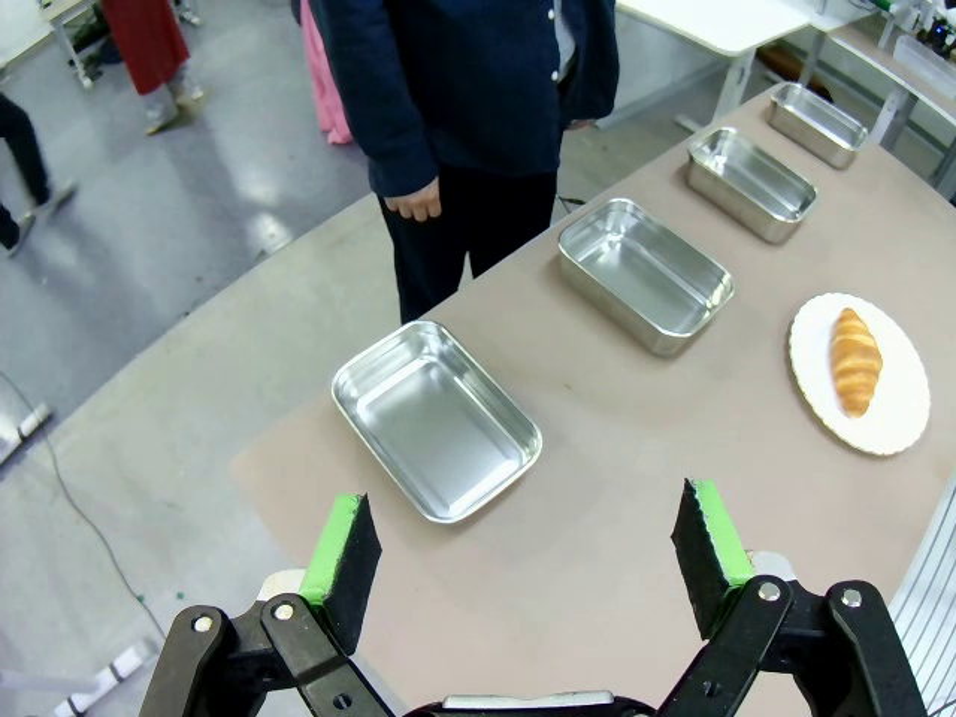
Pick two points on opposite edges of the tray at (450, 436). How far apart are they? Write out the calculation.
True size ≈ 12.8 cm
Edges: (381, 461), (488, 377)
Apparent size = √((488 − 381)² + (461 − 377)²) = 136 px
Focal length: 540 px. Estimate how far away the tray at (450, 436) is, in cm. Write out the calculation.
Depth = focal length × true size / apparent size = 540 × 12.8 / 136 = 50.8 cm
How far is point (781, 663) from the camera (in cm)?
8.7
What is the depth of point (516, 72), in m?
0.618
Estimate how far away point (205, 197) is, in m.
2.030
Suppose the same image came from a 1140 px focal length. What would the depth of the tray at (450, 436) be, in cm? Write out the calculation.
Depth = focal length × true size / apparent size = 1140 × 12.8 / 136 = 107.3 cm
